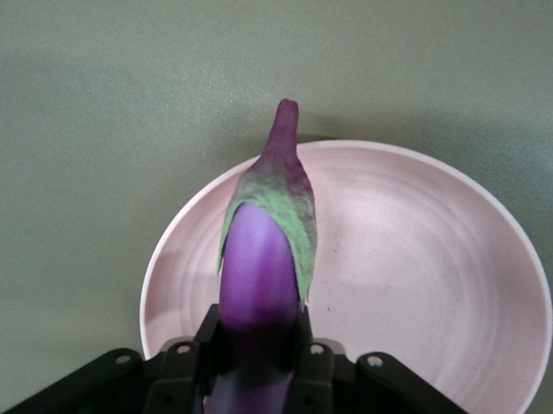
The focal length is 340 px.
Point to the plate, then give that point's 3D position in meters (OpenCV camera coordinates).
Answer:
(416, 259), at (0.070, 0.025, 0.171)

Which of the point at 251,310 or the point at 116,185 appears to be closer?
the point at 251,310

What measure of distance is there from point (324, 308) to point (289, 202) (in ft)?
0.31

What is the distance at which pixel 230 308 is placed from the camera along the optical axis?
117 mm

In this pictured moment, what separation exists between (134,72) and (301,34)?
0.09 m

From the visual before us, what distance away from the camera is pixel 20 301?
204 millimetres

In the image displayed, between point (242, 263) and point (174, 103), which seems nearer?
point (242, 263)

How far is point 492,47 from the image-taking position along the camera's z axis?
0.15m

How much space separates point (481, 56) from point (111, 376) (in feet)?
0.64

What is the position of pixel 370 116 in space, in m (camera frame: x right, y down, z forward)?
(0.044, -0.046, 0.163)

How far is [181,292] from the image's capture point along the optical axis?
179mm

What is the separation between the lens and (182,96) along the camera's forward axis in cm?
16.8

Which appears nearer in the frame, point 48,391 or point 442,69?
point 48,391

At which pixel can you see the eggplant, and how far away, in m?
(264, 249), 0.110 m

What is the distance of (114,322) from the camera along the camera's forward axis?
20.3 centimetres

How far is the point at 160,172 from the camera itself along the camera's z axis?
0.18 meters

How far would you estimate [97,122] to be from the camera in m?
0.17

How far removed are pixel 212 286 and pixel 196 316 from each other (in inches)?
0.77

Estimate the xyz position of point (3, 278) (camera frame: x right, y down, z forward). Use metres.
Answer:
(-0.167, 0.041, 0.201)
